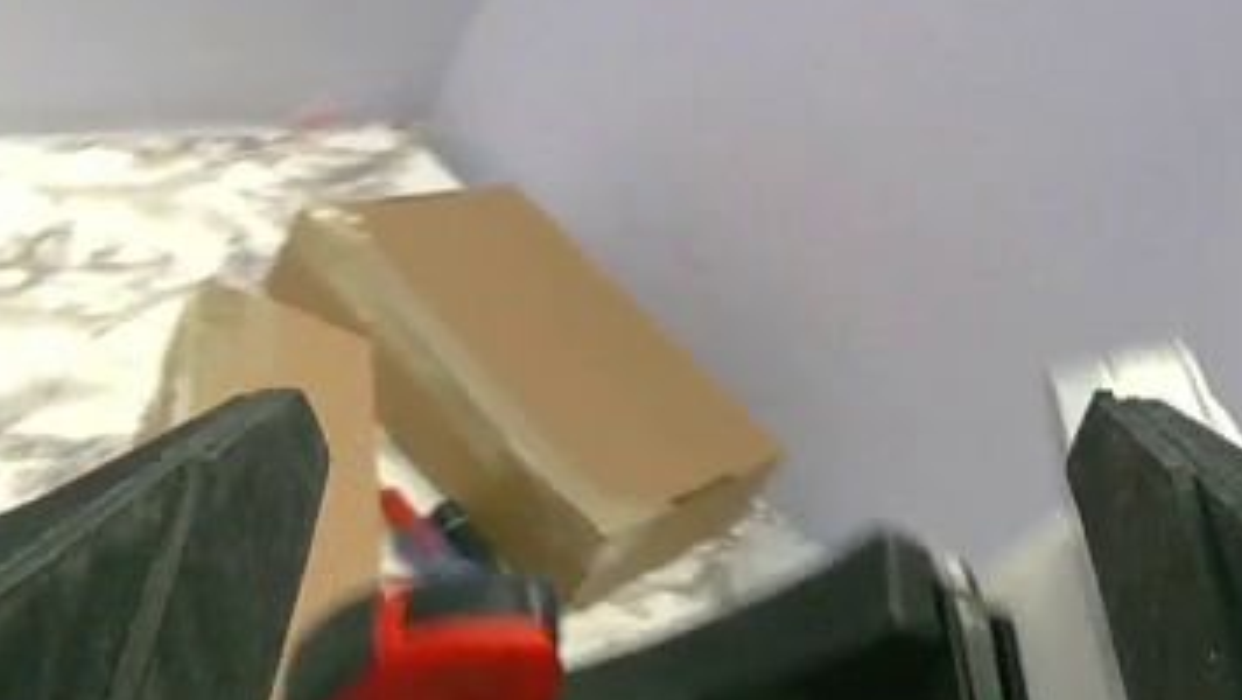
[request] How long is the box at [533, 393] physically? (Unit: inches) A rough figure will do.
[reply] 11 inches
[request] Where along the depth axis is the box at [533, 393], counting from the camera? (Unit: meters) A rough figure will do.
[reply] 0.74 meters
